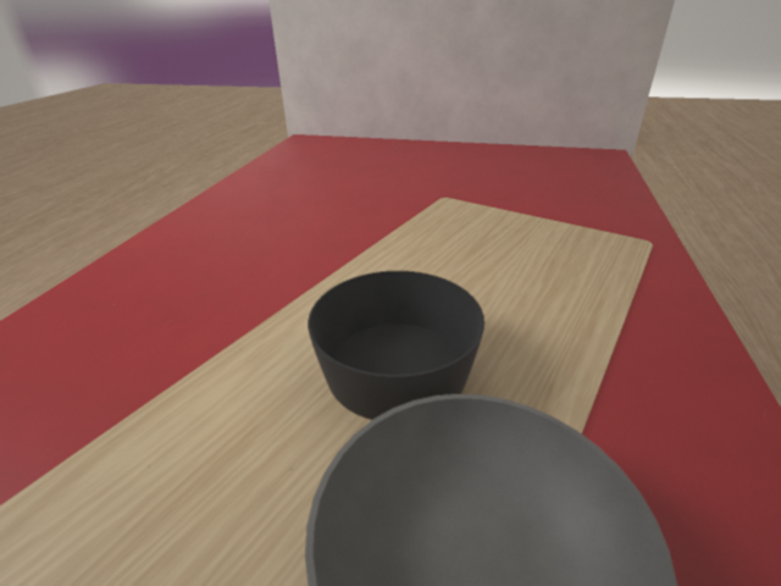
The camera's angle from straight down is 56 deg.
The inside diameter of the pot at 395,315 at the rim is 4 inches.
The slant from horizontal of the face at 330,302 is 82 deg.
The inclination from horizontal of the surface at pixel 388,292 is 81 deg.
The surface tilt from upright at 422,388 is 9 deg.
